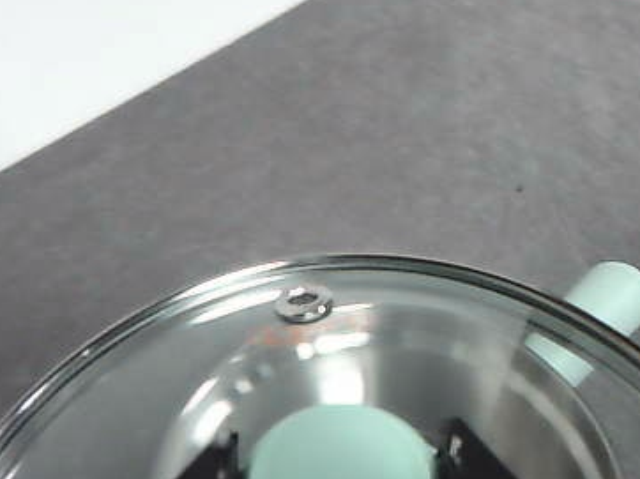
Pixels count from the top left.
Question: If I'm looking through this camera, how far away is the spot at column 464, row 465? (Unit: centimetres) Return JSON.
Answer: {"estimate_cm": 10.3}

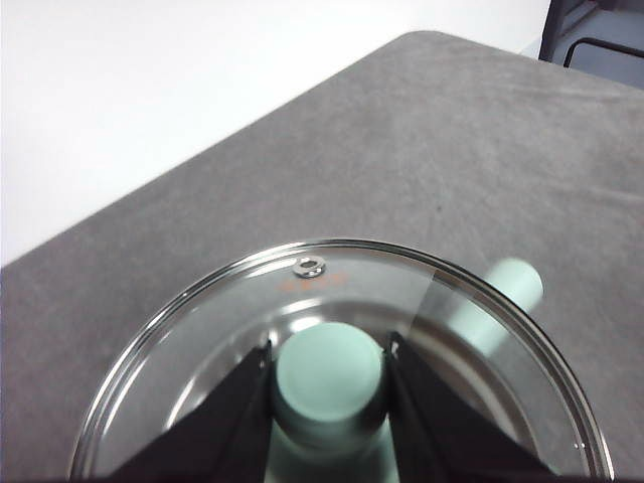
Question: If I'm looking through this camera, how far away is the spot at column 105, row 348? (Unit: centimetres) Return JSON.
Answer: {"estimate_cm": 38.8}

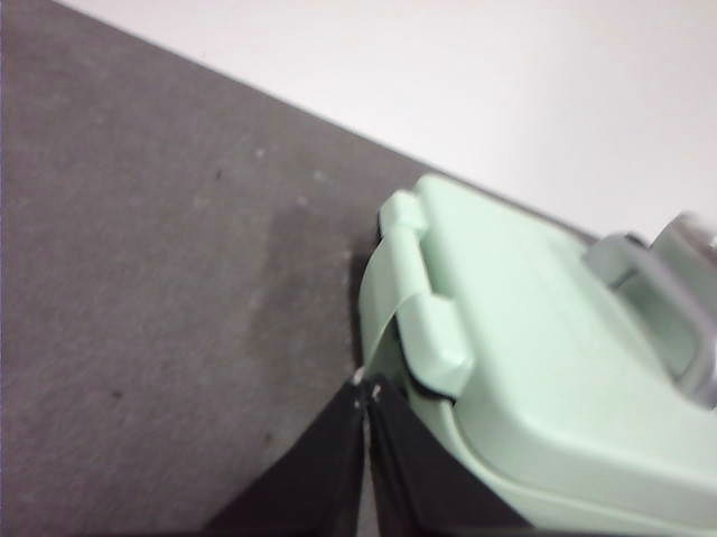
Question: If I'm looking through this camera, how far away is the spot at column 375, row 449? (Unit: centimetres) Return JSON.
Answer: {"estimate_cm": 10.2}

